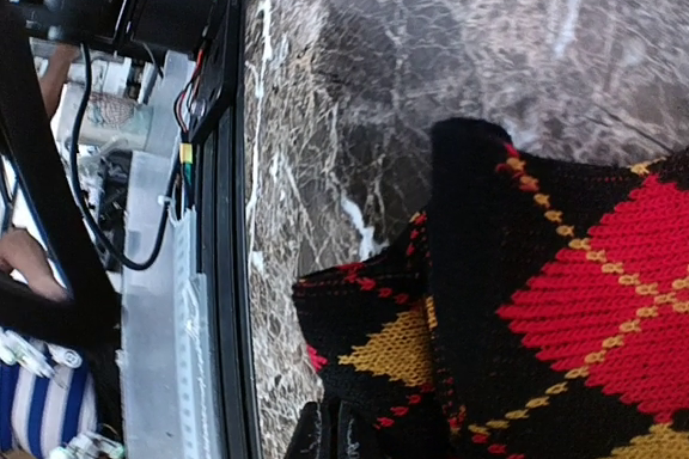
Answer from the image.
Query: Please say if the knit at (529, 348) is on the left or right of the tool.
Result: right
